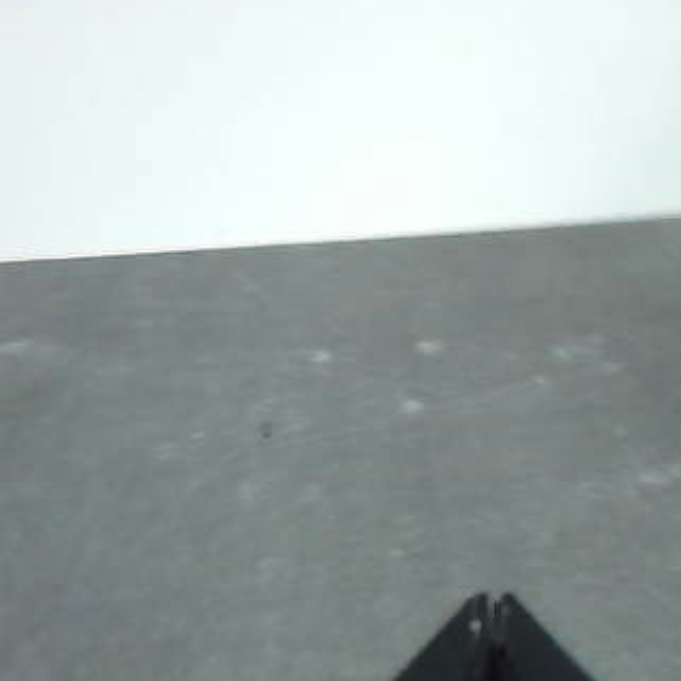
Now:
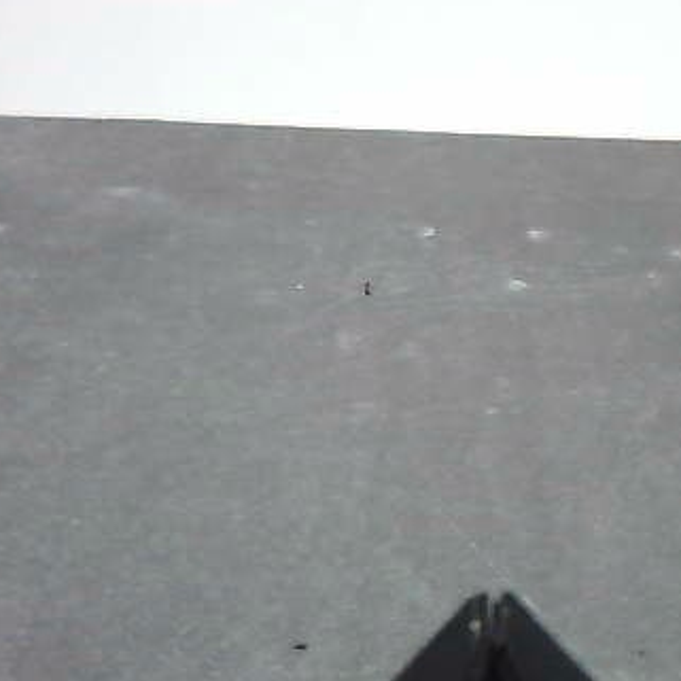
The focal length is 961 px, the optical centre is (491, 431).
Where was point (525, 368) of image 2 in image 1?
[425, 500]
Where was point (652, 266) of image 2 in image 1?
[540, 370]
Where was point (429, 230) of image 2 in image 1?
[323, 354]
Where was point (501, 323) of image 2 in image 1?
[400, 452]
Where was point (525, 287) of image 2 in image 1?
[421, 408]
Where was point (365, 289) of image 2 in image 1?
[264, 430]
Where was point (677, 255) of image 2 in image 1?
[563, 355]
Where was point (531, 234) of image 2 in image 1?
[422, 347]
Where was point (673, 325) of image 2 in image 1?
[564, 434]
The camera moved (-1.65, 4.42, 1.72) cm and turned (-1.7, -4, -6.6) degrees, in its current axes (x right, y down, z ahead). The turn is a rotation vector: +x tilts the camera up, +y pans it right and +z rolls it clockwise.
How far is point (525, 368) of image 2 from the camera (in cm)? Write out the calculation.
Same point in image 1: (425, 500)
Lens distortion: small
With the camera's turn undone = (425, 500) rotated by (1.7, 4, 6.6) degrees = (486, 467)
Disparity in y = 467 − 368 = 99 px
Pixels from centre = 467 − 431 = 36 px
Depth = (focal length × move down − pixels from centre × move ahead) / disparity = (961 × 4.42 − 36 × 1.72) / 99 = (4247.62 − 61.92) / 99 = 4185.7 / 99 = 42.3 cm
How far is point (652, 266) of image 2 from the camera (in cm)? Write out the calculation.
Same point in image 1: (540, 370)
Lens distortion: small
With the camera's turn undone = (540, 370) rotated by (1.7, 4, 6.6) degrees = (616, 351)
Disparity in y = 351 − 266 = 85 px
Pixels from centre = 351 − 431 = -80 px
Depth = (focal length × move down − pixels from centre × move ahead) / disparity = (961 × 4.42 − (-80) × 1.72) / 85 = (4247.62 − (-137.6)) / 85 = 4385.22 / 85 = 51.6 cm
